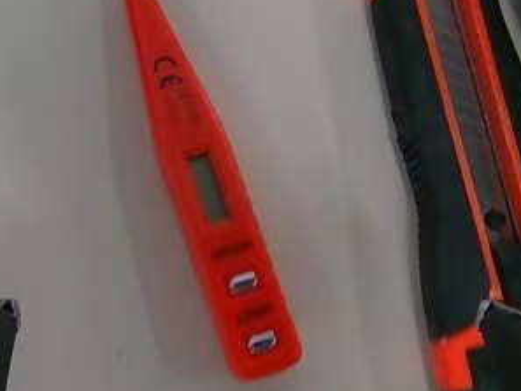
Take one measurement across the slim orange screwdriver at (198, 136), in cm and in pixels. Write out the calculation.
True size ≈ 1.7 cm
Edges: (156, 151), (222, 128)
Size in pixels = sqrt((222 - 156)^2 + (151 - 128)^2) = 70 px
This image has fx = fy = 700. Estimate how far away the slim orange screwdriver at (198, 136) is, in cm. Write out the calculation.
Depth = focal length * true size / size in pixels = 700 * 1.7 / 70 = 17.0 cm
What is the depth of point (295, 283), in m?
0.172
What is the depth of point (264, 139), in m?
0.174
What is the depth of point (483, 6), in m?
0.168
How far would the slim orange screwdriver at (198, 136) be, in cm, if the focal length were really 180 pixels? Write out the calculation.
Depth = focal length * true size / size in pixels = 180 * 1.7 / 70 = 4.4 cm
